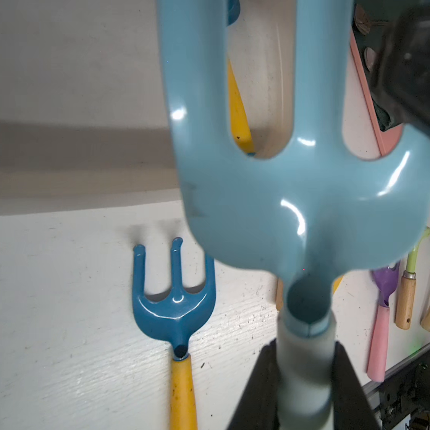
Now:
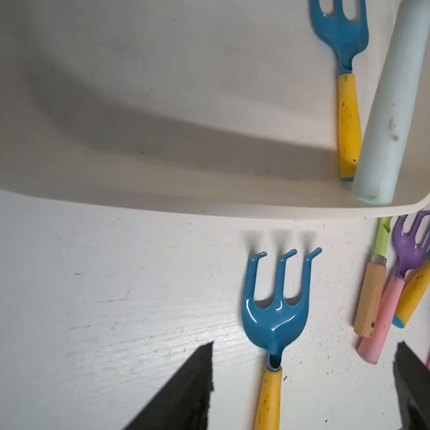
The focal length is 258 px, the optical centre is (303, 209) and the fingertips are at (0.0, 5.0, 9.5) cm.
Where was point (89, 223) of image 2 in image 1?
out of view
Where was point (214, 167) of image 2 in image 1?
[67, 166]
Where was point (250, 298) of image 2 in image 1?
[141, 293]
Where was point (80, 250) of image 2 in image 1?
out of view
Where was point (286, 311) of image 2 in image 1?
[189, 300]
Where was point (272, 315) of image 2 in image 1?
[172, 306]
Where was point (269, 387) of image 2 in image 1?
[176, 376]
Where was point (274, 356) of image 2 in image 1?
[181, 346]
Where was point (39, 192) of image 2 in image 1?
out of view
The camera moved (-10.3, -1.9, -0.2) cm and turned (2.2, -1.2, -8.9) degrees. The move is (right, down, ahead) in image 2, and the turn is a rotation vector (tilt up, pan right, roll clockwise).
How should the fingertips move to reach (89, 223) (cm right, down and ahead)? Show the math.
In image 1: out of view, so can't triangulate
Estimated depth ~ 17.5 cm
Right of the camera = (x - centre x) * depth / focal length = (89 - 303) * 17.5 / 258 = -14.5 cm
Down from the camera = (y - centre y) * depth / focal length = (223 - 209) * 17.5 / 258 = 0.9 cm
Offset = (right, down, depth) - fingertips = (-14.5, 0.9, 17.5) - (0.0, 5.0, 9.5) = (-14.5, -4.1, 8.0) cm
Would closing now pinch that exact spot? no
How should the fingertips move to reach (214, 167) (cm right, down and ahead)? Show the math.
In image 1: (67, 166)
Lens distortion: small
Corrected for the turn = (67, 166) rotated by (-2.2, 1.2, 8.9) degrees = (87, 142)
Shift in x = 87 - 214 = -127 px
Pixels from centre = 87 - 303 = -216 px
Depth = (focal length * move right - pixels from centre * move ahead) / shift = (258 * (-10.3) - (-216) * (-0.2)) / (-127) = (-2657.4 - 43.2) / (-127) = -2700.6 / (-127) = 21.3 cm
Right of the camera ~ -7.4 cm
Down from the camera ~ -3.2 cm
Offset = (right, down, depth) - fingertips = (-7.4, -3.2, 21.3) - (0.0, 5.0, 9.5) = (-7.4, -8.2, 11.8) cm
Would closing now pinch that exact spot? no
